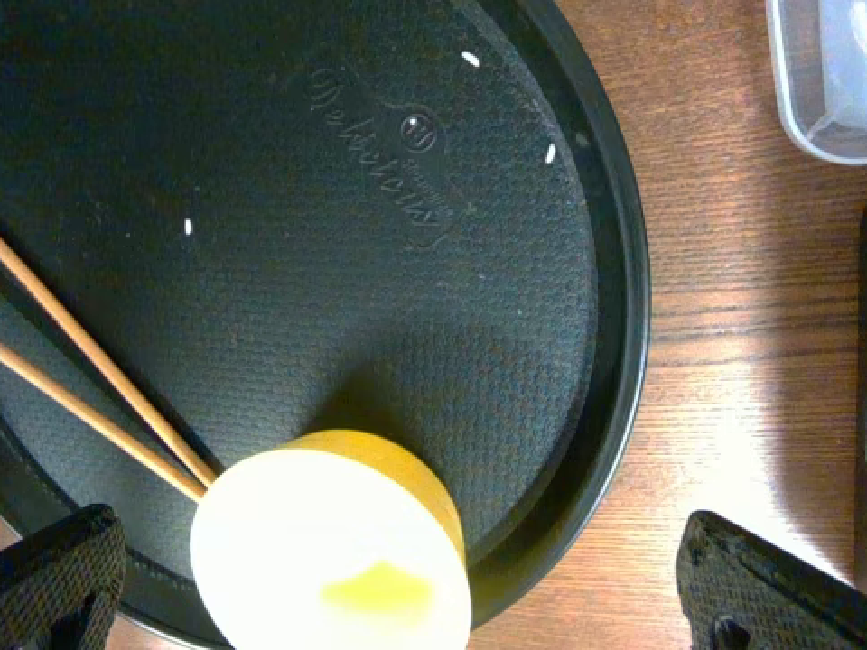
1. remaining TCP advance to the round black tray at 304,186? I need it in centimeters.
17.0 centimeters
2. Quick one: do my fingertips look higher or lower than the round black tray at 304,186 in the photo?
lower
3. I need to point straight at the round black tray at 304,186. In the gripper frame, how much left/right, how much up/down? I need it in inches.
1.6 inches left, 0.9 inches up
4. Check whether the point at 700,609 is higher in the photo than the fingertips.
no
